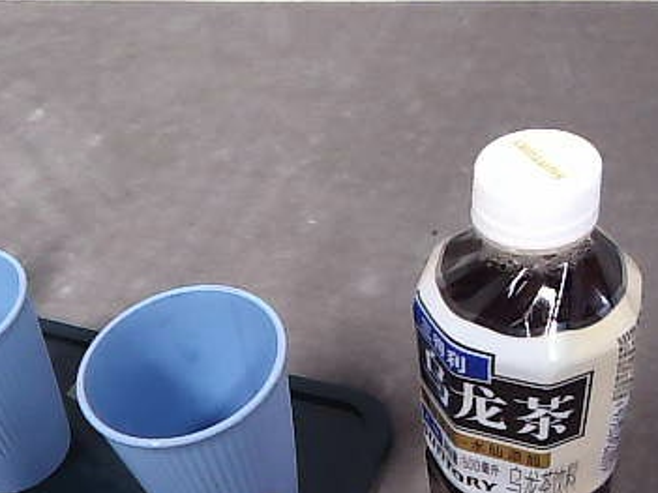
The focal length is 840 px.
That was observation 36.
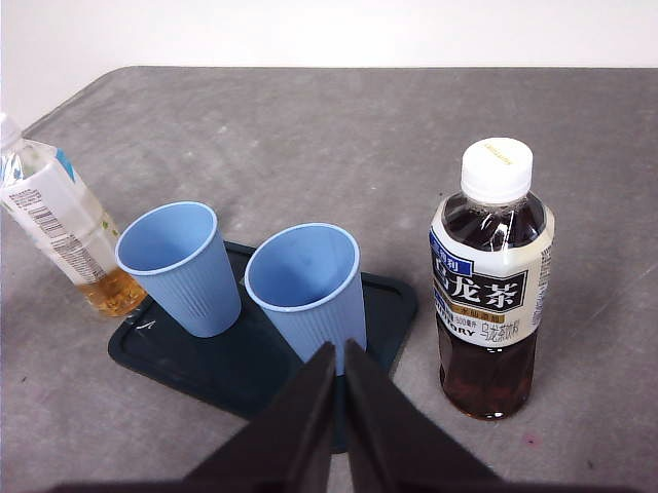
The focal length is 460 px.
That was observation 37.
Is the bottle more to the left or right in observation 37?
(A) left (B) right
B
